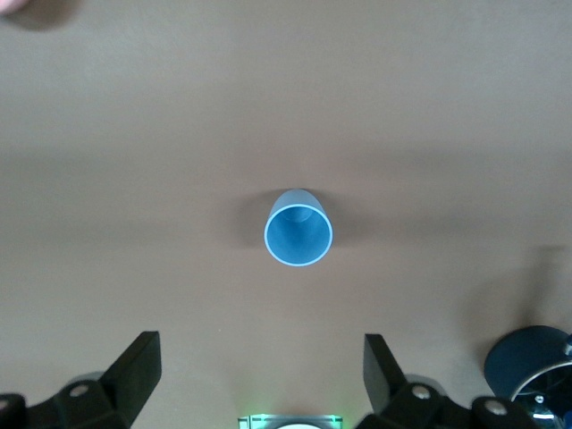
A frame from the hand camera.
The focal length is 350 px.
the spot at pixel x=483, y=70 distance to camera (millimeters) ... 431
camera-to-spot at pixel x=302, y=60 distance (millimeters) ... 427
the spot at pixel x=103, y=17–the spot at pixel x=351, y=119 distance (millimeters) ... 326
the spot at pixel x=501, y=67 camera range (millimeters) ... 430
